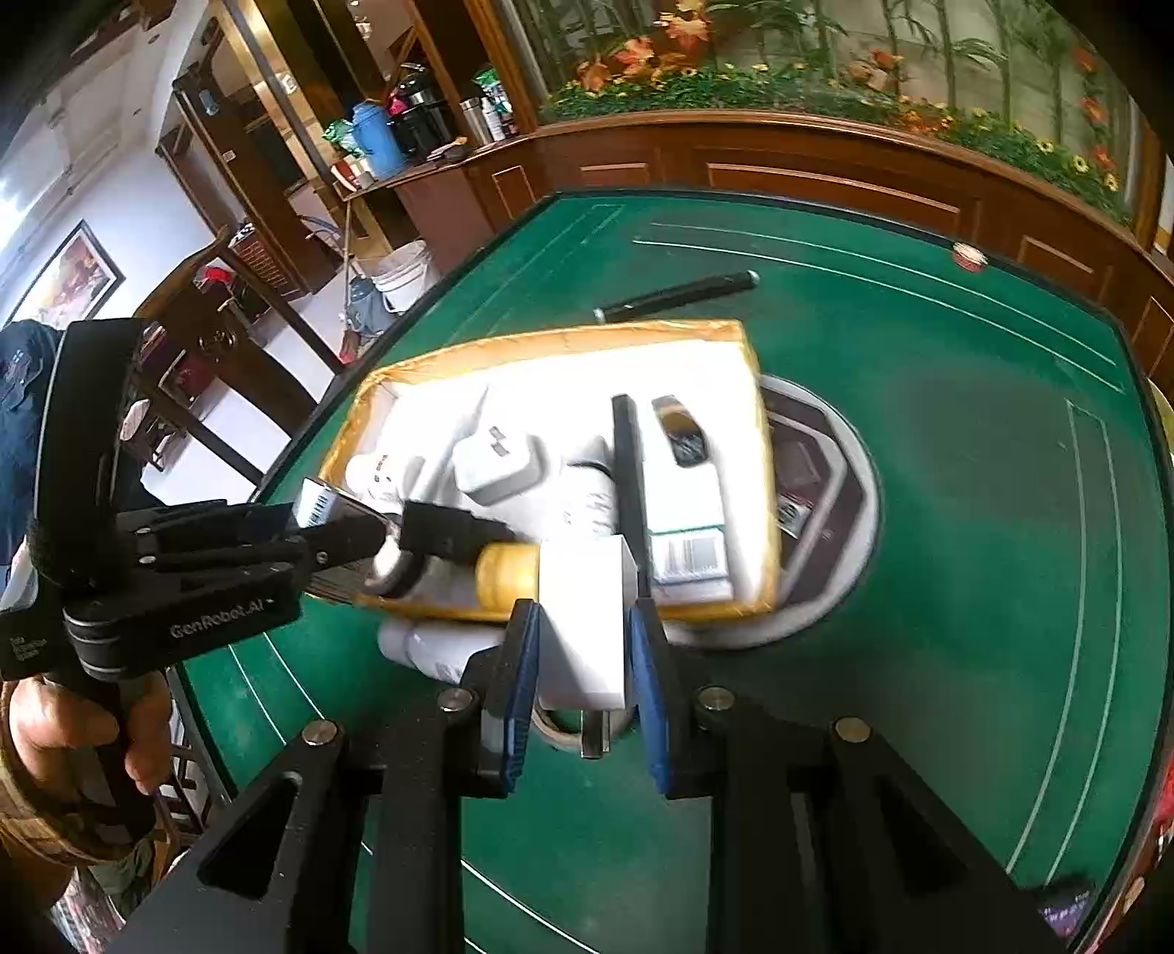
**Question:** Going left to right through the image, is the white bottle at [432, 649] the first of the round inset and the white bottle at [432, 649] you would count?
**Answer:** yes

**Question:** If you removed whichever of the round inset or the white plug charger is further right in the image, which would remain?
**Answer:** the white plug charger

